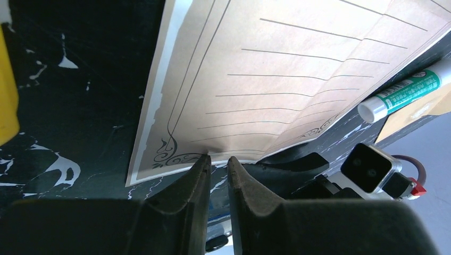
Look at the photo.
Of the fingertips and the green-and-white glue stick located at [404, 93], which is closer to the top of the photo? The green-and-white glue stick located at [404, 93] is nearer the top of the photo than the fingertips.
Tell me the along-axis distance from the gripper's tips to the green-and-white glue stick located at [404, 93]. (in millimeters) 56 mm along the approach axis.
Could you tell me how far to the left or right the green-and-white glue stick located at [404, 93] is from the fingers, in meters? Estimate: 0.148 m to the right.
